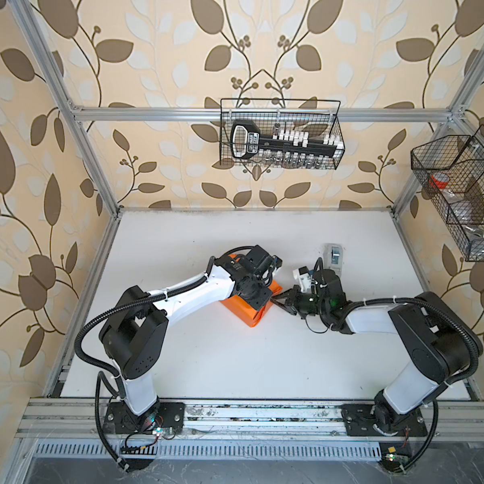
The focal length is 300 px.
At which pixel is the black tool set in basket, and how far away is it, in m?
(246, 142), 0.861 m
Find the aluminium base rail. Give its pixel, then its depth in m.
(52, 429), 0.742 m
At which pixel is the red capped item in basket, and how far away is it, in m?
(439, 178), 0.886 m
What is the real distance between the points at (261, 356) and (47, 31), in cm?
108.8
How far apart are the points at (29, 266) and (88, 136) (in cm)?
48.2
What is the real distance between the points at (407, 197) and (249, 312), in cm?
81.3
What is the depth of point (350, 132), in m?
0.99
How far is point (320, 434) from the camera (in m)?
0.74
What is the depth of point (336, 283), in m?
0.75
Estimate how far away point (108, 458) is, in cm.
70.9
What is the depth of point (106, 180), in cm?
115.7
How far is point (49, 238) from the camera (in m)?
0.87
